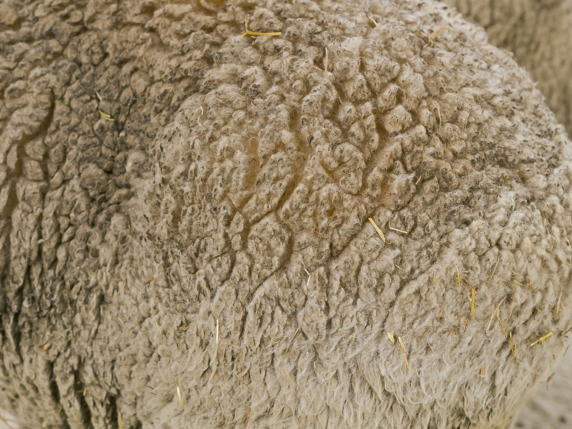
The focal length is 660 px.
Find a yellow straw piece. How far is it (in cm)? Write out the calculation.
Location: (257, 33)
Edges: (244, 27), (280, 34)
Size in the image = √((280 - 244)² + (34 - 27)²) = 37 px
Actual size ≈ 4.0 cm
Distance = focal length × actual size / size in the image = 660 × 4.0 / 37 = 71.4 cm
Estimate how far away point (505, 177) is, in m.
0.684
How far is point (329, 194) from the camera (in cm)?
67.1
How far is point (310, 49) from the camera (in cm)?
70.6
